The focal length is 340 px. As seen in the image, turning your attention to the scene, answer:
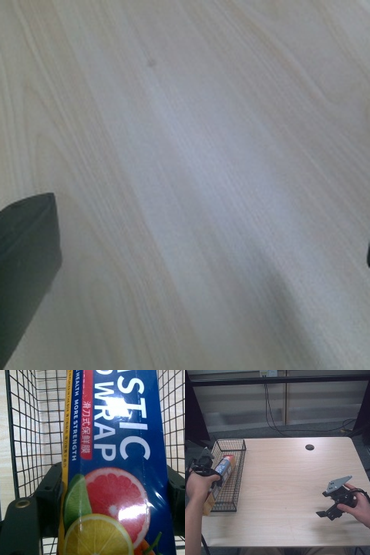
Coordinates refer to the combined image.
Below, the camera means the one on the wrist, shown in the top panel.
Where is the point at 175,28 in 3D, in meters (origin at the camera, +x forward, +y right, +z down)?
(0.222, -0.007, -0.104)

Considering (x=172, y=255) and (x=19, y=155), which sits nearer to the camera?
(x=172, y=255)

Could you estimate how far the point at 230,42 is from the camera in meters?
0.214

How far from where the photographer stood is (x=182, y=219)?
0.172m

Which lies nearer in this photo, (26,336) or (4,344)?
(4,344)

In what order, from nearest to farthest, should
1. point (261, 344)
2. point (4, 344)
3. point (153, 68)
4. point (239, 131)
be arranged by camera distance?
1. point (4, 344)
2. point (261, 344)
3. point (239, 131)
4. point (153, 68)

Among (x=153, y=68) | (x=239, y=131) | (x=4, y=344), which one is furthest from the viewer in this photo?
(x=153, y=68)

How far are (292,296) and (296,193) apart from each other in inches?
2.01

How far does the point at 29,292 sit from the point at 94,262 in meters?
0.092

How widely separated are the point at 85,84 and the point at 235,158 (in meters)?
0.105

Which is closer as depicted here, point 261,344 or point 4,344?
point 4,344

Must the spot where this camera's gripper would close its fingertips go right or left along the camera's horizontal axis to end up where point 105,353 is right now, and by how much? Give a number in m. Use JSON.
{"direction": "left", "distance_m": 0.044}

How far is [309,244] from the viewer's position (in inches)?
6.37

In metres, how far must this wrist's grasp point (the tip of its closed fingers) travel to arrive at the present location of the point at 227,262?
0.060

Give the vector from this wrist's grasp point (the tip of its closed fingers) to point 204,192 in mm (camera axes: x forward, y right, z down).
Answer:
(64, 2, -3)

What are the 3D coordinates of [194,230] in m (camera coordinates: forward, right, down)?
(0.169, 0.005, 0.023)

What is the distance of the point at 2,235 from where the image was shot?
7.0 centimetres

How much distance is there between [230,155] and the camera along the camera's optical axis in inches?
7.22

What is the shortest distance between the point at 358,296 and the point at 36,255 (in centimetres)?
13.9

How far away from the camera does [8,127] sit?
0.201 m

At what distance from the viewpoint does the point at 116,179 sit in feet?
0.600

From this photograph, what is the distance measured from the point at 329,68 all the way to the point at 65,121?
6.33 inches

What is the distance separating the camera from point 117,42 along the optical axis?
22.1 cm

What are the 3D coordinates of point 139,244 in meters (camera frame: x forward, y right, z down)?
(0.168, -0.023, 0.030)

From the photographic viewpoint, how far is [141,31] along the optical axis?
8.78 inches

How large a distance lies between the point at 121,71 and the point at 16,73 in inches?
2.76

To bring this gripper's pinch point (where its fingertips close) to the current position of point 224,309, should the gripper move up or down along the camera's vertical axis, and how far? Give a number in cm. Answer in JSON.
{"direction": "down", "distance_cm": 5.1}
